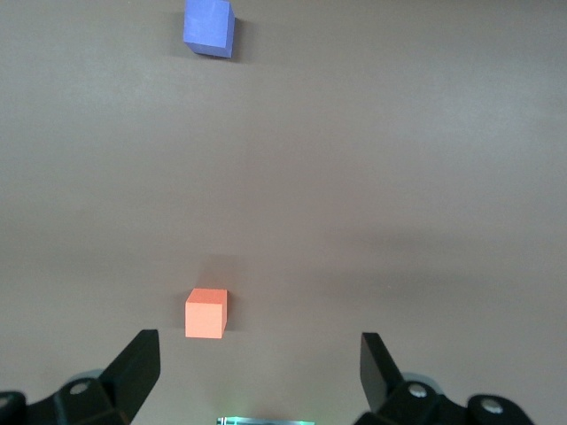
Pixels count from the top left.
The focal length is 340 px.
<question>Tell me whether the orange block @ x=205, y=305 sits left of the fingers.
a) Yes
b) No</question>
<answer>a) Yes</answer>
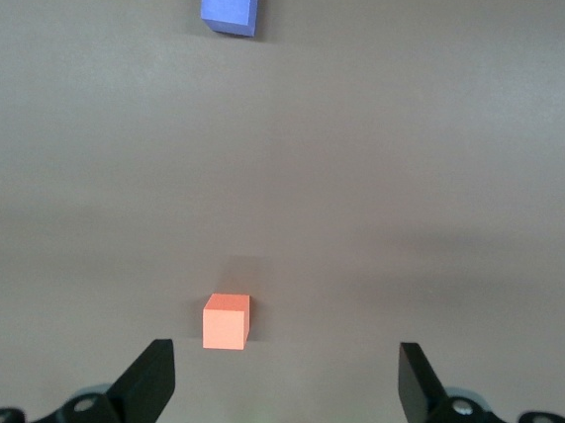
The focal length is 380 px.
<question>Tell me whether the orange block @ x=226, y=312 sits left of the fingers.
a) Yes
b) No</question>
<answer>a) Yes</answer>
